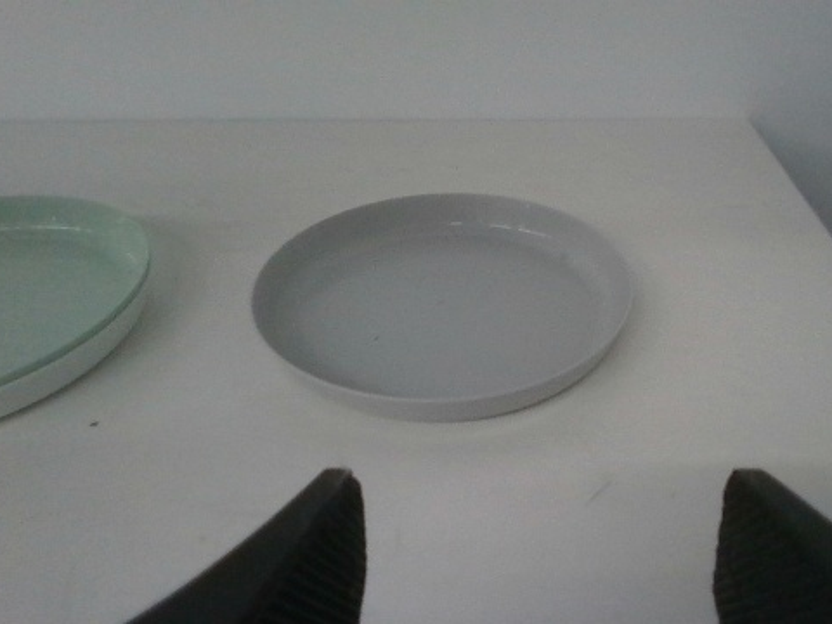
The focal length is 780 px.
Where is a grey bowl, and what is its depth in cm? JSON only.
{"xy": [441, 302], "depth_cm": 41.0}
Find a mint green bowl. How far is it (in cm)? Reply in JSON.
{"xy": [28, 304], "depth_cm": 41.1}
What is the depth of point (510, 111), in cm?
62.2
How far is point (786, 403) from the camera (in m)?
0.349
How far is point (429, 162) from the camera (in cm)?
55.6
